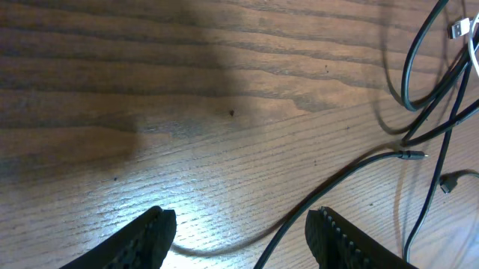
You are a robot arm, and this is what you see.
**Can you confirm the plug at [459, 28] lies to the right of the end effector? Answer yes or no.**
Yes.

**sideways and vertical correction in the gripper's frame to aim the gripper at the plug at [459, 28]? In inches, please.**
Right by 8.4 in / up by 2.4 in.

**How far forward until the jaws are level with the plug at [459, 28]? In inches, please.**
7.3 in.

